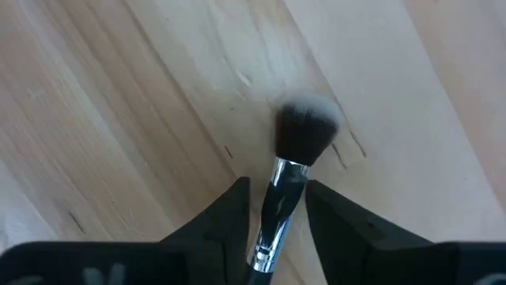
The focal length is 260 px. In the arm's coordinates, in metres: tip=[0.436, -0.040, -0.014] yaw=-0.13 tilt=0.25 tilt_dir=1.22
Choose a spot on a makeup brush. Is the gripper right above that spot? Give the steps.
Makeup brush: pixel (294, 161)
Going straight down, the gripper lands at: (278, 187)
Gap right in the image: about 0.005 m
Gap up in the image: about 0.013 m
Image right, in the arm's axes = (cos(yaw), sin(yaw)) = (cos(-0.13), sin(-0.13)) = (0.992, -0.130)
Image up, in the arm's axes = (-sin(yaw), cos(yaw)) = (0.130, 0.992)
Move = gap right * image right + gap up * image up = 0.005 * (0.992, -0.130) + 0.013 * (0.130, 0.992) = (0.007, 0.012) m
New position = tip + move = (0.436, -0.040) + (0.007, 0.012) = (0.443, -0.028) m
Distance to move = sqrt(0.007^2 + 0.012^2) = 0.014 m
Lined up (within 0.02 m)? 0.014 < 0.02, so yes
